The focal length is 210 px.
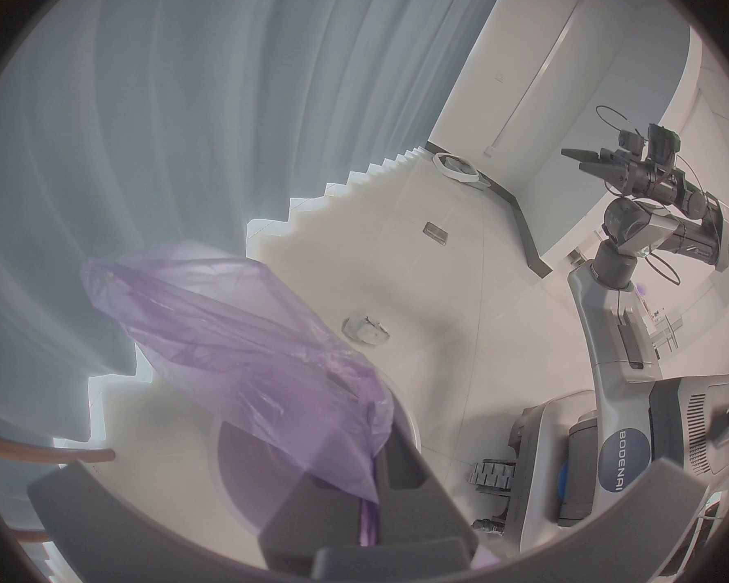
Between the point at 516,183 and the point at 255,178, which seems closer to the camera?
the point at 255,178

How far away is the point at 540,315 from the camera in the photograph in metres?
0.842

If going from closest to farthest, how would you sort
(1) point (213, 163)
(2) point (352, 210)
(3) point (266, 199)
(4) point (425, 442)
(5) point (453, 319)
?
(1) point (213, 163) → (4) point (425, 442) → (3) point (266, 199) → (5) point (453, 319) → (2) point (352, 210)

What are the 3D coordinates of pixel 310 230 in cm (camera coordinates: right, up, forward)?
(-18.8, 21.5, 72.0)

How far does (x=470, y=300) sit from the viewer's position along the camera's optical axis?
73.0cm

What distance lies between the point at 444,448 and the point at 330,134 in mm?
929

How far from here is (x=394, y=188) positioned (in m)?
1.059

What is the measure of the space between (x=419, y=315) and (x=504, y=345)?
0.357 metres

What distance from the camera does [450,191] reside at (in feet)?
4.253

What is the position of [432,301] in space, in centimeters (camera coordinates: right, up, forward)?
(22.0, -3.3, 67.1)

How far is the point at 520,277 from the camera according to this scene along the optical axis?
961mm

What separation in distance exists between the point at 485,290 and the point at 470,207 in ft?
2.441

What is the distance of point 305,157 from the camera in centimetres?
59.6

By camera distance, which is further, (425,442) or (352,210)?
(352,210)

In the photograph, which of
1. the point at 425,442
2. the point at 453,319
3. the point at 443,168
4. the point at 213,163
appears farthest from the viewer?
the point at 443,168

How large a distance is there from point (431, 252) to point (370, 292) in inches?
13.89

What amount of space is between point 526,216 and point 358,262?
153.8cm

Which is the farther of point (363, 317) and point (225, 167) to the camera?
point (363, 317)

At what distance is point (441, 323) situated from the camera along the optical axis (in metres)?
0.631

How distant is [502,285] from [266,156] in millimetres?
1015

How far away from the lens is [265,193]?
527mm

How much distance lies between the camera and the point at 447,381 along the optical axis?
524 millimetres

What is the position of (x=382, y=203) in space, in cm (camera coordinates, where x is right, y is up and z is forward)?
(8.1, 40.6, 93.1)
